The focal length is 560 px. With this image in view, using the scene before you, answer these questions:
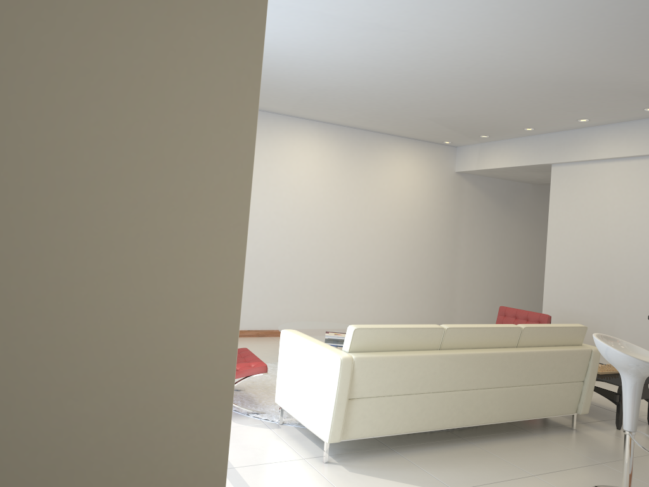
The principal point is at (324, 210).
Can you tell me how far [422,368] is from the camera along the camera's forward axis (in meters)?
3.94

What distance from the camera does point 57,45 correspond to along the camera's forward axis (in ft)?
4.79

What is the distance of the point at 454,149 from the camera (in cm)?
958

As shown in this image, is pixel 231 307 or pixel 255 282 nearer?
pixel 231 307

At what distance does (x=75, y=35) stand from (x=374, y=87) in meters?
5.03

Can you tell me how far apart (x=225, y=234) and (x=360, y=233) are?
710 cm

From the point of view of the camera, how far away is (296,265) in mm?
8201

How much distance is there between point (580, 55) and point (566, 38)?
1.40 ft

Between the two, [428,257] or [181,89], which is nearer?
[181,89]

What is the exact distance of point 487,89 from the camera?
236 inches

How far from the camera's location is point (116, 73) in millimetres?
1527

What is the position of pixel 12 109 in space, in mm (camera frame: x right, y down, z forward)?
(-784, -254, 1413)

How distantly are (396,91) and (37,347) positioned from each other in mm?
5436

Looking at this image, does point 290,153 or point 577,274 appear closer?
point 577,274

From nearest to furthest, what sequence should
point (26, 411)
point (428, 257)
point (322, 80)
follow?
point (26, 411) → point (322, 80) → point (428, 257)

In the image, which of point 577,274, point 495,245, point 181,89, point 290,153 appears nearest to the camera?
point 181,89

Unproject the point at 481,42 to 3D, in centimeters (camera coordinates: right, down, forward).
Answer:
(129, -138, 462)

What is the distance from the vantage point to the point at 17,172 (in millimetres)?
1417

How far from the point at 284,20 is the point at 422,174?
5.24 metres

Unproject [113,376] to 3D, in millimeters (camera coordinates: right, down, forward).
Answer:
(-572, 451, 1524)

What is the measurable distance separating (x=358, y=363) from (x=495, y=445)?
152cm

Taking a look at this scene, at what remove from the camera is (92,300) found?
1.50m

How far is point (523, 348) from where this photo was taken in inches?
175
